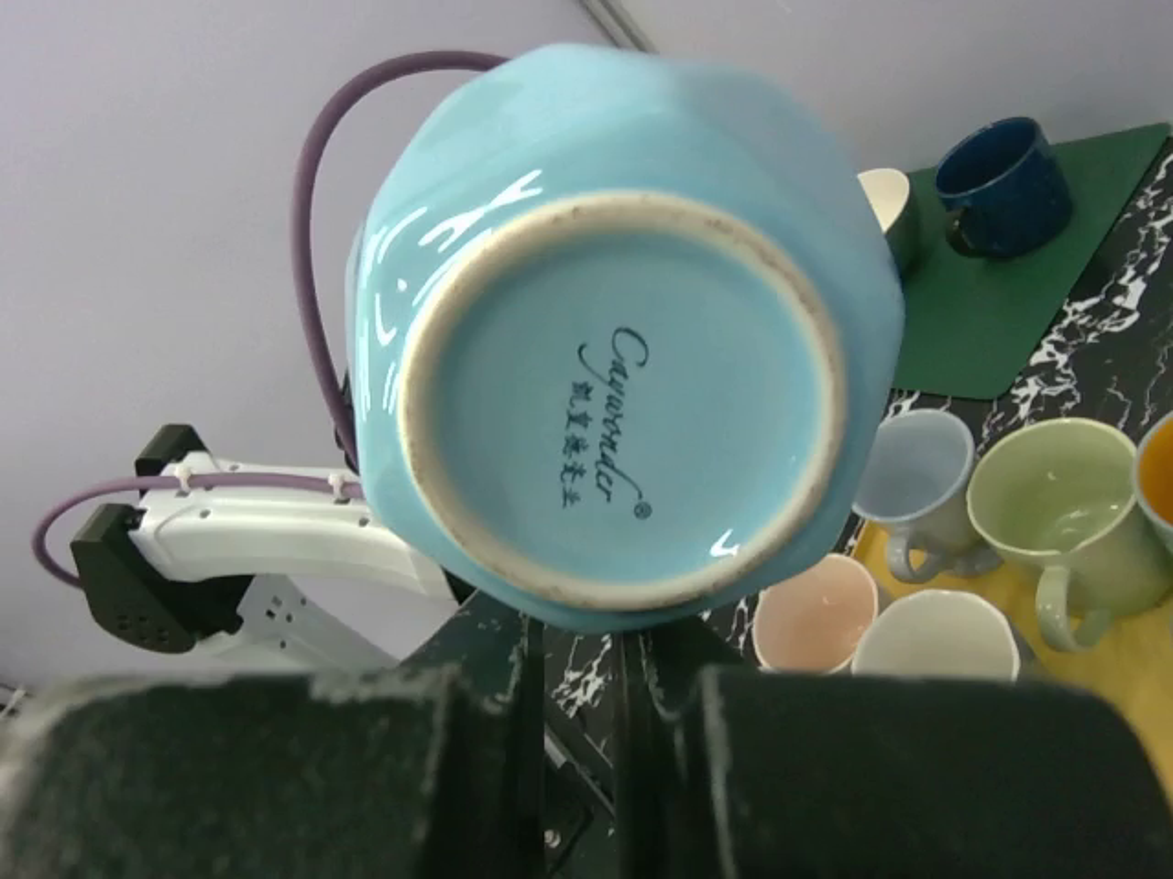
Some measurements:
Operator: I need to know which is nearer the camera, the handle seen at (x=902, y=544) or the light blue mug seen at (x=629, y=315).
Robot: the light blue mug
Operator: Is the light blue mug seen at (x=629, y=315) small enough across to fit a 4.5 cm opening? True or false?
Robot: false
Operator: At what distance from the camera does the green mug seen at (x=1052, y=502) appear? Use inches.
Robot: roughly 17.3 in
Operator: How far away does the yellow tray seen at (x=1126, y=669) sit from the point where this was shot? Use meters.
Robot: roughly 0.387 m
